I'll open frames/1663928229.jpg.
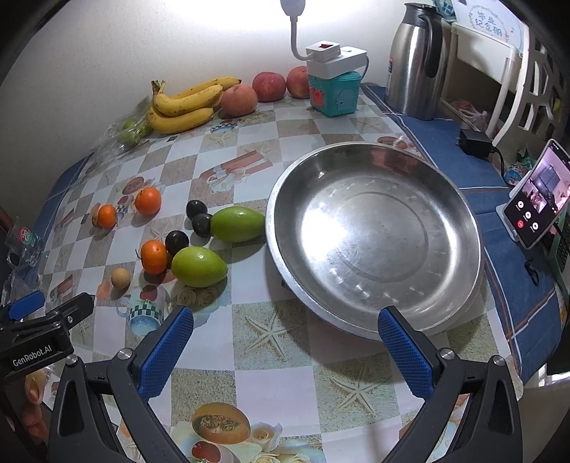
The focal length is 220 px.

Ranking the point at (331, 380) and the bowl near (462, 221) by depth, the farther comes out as the bowl near (462, 221).
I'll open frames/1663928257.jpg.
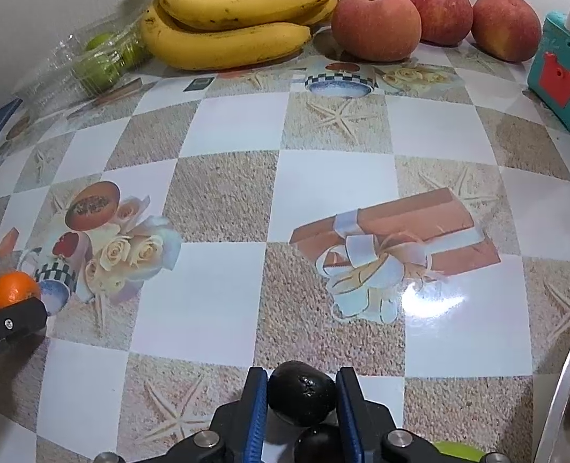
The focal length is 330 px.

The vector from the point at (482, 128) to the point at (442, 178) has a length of seven centimetres.
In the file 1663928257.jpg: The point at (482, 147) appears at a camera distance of eighteen centimetres.
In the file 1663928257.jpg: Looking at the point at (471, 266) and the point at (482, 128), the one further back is the point at (482, 128).
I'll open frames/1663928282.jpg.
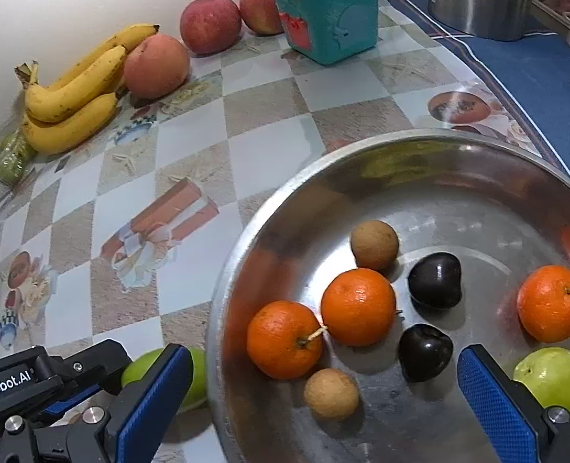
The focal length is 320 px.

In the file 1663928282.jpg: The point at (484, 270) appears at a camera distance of fifteen centimetres.
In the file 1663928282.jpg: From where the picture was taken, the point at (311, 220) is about eighteen centimetres away.
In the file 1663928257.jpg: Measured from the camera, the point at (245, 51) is twenty-four centimetres away.
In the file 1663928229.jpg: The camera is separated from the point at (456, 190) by twenty centimetres.
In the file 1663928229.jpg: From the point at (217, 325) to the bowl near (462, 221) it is twenty-nine centimetres.
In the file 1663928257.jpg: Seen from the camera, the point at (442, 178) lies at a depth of seventeen centimetres.
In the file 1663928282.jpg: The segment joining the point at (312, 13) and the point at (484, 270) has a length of twenty-three centimetres.
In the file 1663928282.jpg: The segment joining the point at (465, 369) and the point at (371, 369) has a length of six centimetres.
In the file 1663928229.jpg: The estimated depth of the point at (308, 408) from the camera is fourteen centimetres.
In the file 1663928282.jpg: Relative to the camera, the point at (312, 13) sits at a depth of twenty-two centimetres.
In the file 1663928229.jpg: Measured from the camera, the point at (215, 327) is eighteen centimetres away.
